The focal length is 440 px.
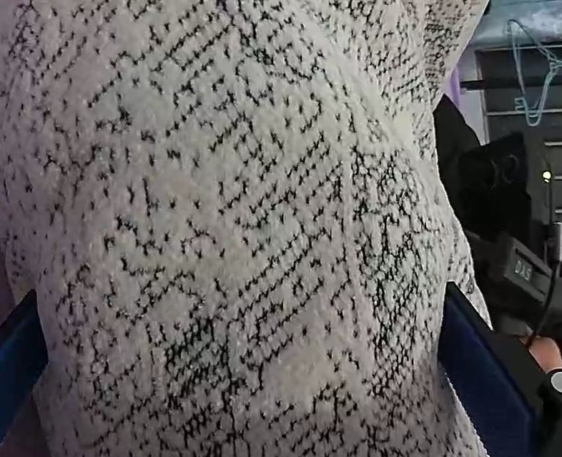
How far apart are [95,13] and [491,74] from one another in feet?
5.081

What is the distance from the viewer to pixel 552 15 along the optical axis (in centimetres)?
112.5

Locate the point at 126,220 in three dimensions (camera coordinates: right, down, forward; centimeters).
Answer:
(-2.9, -0.1, 7.9)

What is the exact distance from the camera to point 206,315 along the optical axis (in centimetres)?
8.2

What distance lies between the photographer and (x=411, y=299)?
0.306 feet

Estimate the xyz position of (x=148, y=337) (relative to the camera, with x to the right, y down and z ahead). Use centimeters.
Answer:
(-2.6, 2.2, 8.2)

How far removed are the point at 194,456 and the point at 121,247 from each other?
0.049 metres

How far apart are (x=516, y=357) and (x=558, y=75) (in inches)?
50.36

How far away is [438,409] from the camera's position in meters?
0.098

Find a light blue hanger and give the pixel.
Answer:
[541,81]

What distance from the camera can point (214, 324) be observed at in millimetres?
83

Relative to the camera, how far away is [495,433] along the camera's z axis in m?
0.075

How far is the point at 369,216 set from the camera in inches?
3.46

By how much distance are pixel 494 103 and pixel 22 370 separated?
5.428 feet

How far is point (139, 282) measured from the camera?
0.080 m
